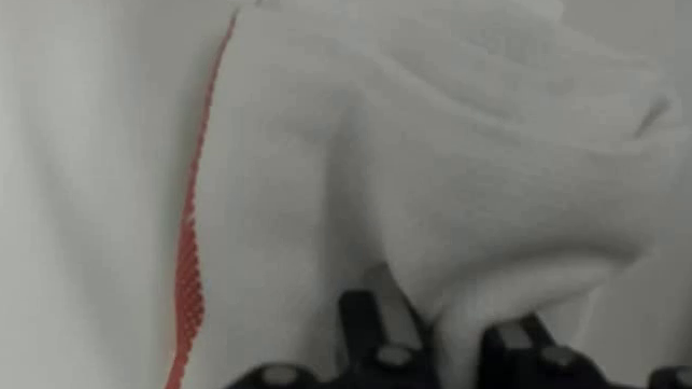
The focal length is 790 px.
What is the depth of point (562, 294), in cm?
14.4
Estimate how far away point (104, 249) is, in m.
0.200
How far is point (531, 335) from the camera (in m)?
0.141
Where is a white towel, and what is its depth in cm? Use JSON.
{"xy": [438, 140], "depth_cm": 14.4}
